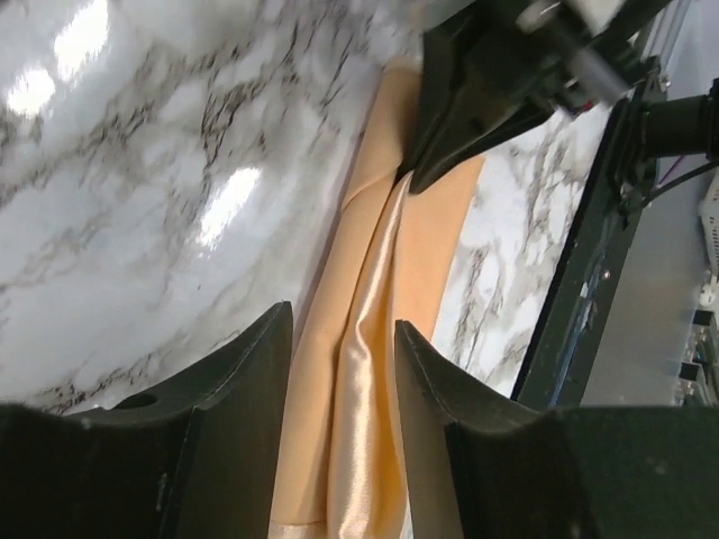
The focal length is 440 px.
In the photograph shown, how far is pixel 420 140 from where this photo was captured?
0.203m

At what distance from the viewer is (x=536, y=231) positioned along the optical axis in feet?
1.212

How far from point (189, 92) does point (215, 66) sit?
1.6 centimetres

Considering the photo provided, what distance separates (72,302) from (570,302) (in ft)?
1.365

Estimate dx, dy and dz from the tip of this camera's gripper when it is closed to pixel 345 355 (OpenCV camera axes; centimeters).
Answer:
(-0.2, 1.9, 5.9)

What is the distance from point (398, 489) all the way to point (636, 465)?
20.7cm

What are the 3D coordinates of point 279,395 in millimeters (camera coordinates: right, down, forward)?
(-23, 33, 119)

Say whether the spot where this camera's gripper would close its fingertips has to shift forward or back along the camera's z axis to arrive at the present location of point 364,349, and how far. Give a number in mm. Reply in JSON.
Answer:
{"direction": "forward", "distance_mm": 62}

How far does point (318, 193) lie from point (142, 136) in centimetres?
8.1

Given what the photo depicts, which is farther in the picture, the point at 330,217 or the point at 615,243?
the point at 615,243

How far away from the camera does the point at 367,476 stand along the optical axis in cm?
20.5

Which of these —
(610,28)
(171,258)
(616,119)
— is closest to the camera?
(610,28)

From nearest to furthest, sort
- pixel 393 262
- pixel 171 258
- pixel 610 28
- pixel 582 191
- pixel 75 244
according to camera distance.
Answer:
pixel 610 28
pixel 75 244
pixel 171 258
pixel 393 262
pixel 582 191

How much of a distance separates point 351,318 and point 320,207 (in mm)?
56

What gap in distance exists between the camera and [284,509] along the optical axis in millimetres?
194

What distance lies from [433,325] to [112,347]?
165 millimetres

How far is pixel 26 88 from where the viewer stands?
0.135m

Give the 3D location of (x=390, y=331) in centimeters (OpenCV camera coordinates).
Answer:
(1.4, 2.8, 22.0)

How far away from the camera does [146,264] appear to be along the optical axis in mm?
164

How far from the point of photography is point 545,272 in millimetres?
387

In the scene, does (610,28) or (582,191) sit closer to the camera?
(610,28)

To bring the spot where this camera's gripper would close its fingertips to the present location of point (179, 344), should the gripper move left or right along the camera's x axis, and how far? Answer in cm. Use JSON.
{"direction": "left", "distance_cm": 6.7}

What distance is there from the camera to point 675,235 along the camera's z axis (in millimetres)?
669

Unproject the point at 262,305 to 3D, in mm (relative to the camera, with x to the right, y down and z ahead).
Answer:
(-45, 14, 198)

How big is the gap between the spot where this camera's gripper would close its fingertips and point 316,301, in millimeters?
65

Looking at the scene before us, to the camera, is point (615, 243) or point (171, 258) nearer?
point (171, 258)

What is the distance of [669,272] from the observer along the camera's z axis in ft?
2.158
